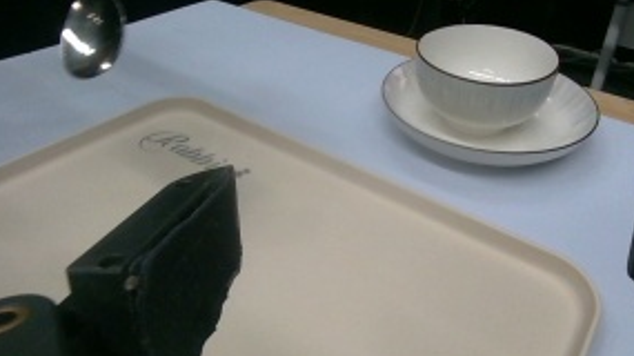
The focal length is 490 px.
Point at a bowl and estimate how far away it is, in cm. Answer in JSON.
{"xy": [486, 65], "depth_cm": 42.7}
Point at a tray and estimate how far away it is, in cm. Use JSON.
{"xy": [408, 323], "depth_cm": 25.5}
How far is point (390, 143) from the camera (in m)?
0.400
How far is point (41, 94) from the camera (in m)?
0.439
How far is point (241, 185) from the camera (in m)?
0.344
